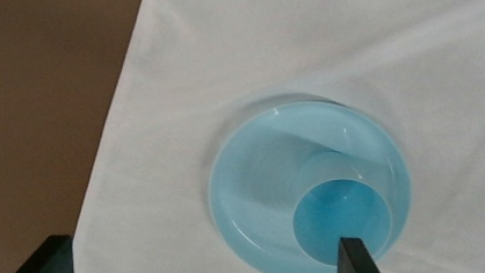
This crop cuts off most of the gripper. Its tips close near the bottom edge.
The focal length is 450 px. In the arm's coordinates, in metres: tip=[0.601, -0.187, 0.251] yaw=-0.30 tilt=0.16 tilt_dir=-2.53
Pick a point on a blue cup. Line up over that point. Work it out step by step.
Blue cup: at (311, 174)
Spot straight below the gripper: (250, 99)
Gap right in the picture ≈ 0.056 m
Gap up in the picture ≈ -0.070 m
Picture right, in the arm's axes = (cos(yaw), sin(yaw)) = (cos(-0.30), sin(-0.30)) = (0.955, -0.296)
Picture up, in the arm's axes = (-sin(yaw), cos(yaw)) = (0.296, 0.955)
Move = gap right × picture right + gap up × picture up = 0.056 × (0.955, -0.296) + (-0.070) × (0.296, 0.955) = (0.033, -0.083) m
Goal = tip + move = (0.601, -0.187) + (0.033, -0.083) = (0.634, -0.270) m
Distance to move = √(0.033² + (-0.083)²) = 0.089 m
Lined up already (within 0.02 m)? 0.089 ≥ 0.02, so no
